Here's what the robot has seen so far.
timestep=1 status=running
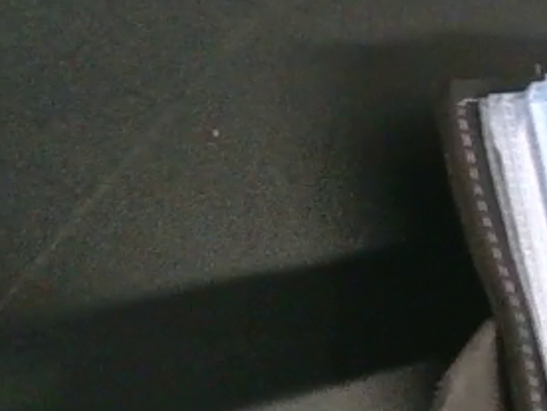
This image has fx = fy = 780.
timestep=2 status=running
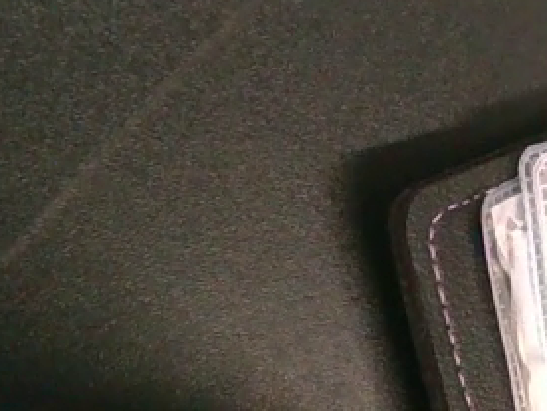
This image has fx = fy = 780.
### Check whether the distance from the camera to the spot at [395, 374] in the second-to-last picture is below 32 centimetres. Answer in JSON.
{"value": true}

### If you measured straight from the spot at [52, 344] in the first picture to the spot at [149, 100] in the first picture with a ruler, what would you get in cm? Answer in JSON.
{"value_cm": 4.5}

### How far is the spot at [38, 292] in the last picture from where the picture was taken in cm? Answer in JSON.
{"value_cm": 8.2}

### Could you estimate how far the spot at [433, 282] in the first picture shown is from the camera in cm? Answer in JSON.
{"value_cm": 16.3}

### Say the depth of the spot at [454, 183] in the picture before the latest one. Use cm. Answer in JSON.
{"value_cm": 13.8}

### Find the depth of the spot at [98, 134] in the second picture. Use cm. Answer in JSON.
{"value_cm": 8.5}

